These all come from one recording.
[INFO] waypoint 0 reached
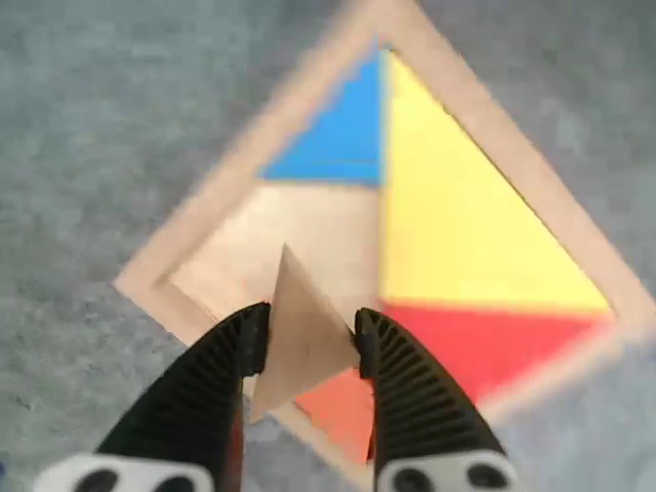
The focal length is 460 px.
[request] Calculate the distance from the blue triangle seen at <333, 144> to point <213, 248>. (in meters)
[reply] That's roughly 0.053 meters.
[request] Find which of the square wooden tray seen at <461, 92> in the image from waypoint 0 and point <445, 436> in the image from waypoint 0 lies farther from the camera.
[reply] The square wooden tray seen at <461, 92> in the image from waypoint 0 is more distant.
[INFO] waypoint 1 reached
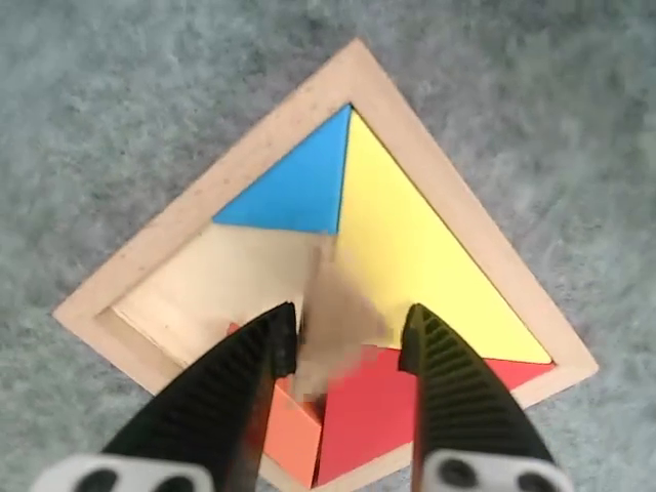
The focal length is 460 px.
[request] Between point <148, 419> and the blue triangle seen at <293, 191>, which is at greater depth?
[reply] I'd go with the blue triangle seen at <293, 191>.
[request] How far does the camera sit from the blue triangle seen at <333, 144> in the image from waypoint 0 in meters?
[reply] I'd estimate 0.125 meters.
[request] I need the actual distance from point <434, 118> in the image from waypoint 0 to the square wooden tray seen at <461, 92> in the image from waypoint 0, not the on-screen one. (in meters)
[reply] Just about 0.009 meters.
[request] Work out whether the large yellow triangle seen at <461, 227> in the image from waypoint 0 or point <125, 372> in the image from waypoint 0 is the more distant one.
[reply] Point <125, 372> in the image from waypoint 0, I'd say.
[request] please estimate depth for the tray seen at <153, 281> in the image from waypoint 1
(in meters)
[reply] That's 0.140 meters.
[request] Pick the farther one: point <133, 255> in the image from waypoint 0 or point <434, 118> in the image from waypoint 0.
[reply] point <133, 255> in the image from waypoint 0
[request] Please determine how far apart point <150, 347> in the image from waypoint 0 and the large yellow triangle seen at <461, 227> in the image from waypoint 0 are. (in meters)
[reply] Around 0.119 meters.
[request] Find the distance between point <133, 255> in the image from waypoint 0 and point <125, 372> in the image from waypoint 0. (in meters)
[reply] Roughly 0.052 meters.
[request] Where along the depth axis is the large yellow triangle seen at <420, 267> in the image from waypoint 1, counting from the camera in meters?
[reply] Roughly 0.128 meters from the viewpoint.
